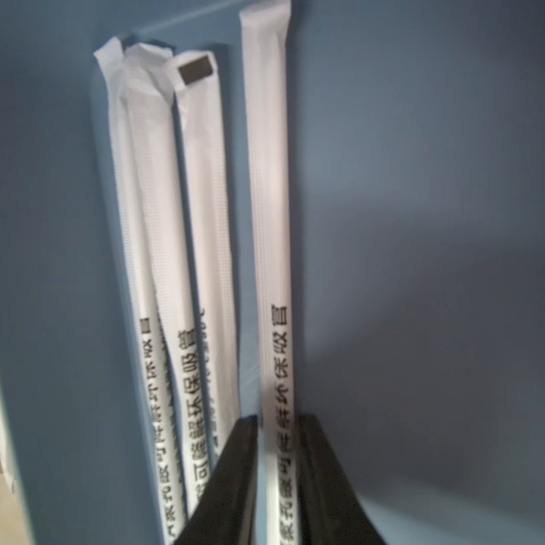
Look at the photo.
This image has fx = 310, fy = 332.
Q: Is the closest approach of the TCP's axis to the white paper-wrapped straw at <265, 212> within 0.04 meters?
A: no
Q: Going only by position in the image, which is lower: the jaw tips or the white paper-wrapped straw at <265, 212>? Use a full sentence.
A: In the image, the jaw tips appear lower than the white paper-wrapped straw at <265, 212>.
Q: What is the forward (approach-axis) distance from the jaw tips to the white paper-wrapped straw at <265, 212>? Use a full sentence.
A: Projected onto the approach axis, the distance from the fingertips to the white paper-wrapped straw at <265, 212> comes to 0.029 meters.
